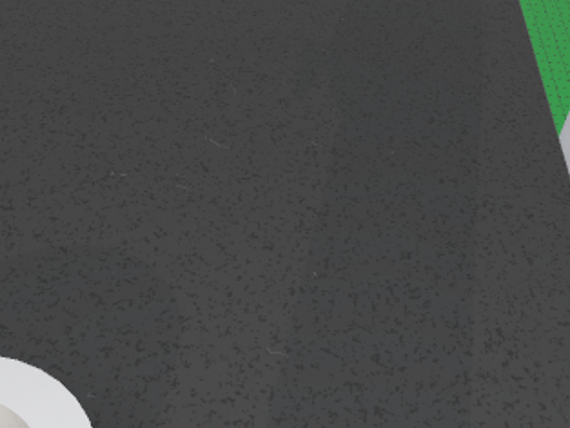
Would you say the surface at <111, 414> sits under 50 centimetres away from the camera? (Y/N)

Y

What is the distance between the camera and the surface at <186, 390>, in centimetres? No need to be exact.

29 centimetres

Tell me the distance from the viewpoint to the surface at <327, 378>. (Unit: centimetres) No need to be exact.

30 centimetres

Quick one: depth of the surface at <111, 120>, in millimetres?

429 millimetres

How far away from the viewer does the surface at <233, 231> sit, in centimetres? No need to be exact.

36 centimetres

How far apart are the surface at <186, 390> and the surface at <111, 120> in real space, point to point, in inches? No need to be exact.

8 inches

